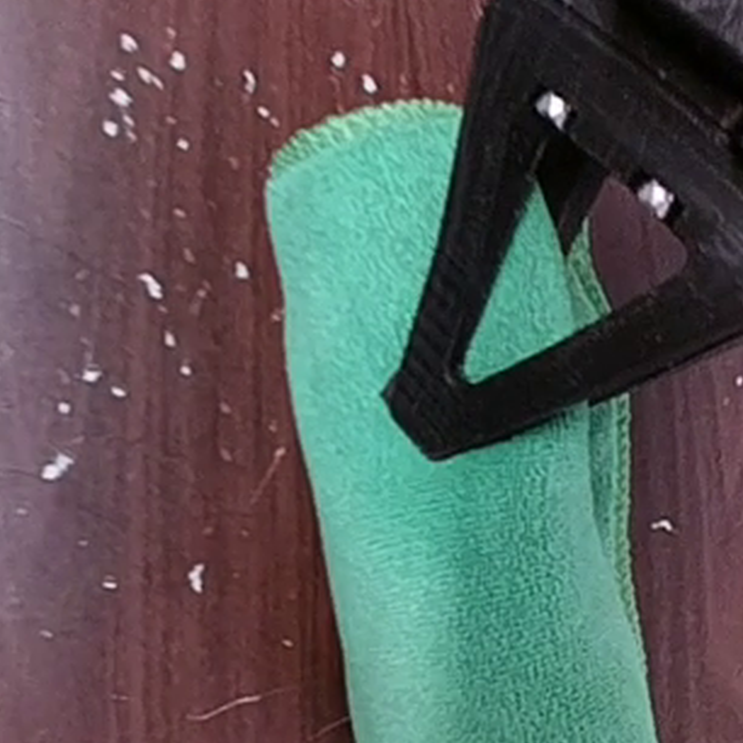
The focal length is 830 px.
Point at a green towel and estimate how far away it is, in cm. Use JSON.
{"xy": [479, 566], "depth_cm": 14.3}
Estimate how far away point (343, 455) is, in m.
0.154
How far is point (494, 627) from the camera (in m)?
0.141
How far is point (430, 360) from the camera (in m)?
0.141
